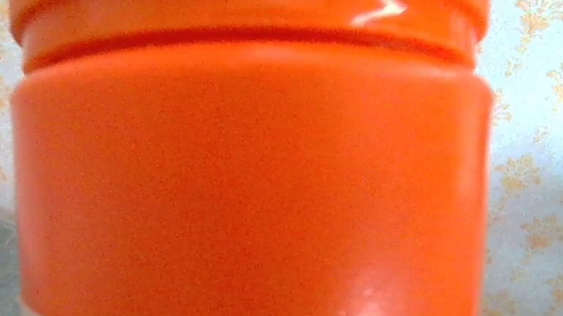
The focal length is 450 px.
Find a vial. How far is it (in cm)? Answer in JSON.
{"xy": [251, 245], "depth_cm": 4.5}
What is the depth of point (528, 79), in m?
0.539
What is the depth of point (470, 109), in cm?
5.1
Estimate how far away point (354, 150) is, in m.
0.045
